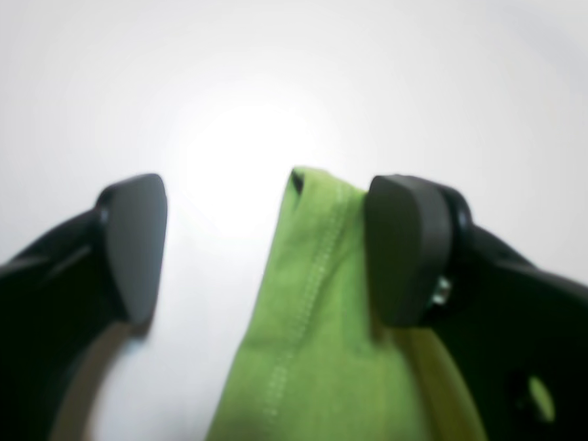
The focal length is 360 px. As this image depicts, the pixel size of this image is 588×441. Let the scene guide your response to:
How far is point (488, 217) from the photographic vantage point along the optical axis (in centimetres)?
14.4

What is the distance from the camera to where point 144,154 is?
0.434ft

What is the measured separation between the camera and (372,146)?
0.143 m

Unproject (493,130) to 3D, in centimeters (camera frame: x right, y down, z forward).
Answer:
(8.2, -3.7, 15.1)

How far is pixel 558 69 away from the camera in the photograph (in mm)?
160

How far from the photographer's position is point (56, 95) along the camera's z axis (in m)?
0.132

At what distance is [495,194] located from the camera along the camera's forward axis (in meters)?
0.146

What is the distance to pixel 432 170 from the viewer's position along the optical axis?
145mm

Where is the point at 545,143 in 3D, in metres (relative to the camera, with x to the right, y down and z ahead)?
(0.103, -0.032, 0.153)

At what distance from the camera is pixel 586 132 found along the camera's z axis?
0.512 feet

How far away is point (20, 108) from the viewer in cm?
13.0

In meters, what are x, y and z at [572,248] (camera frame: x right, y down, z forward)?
(0.109, 0.011, 0.146)
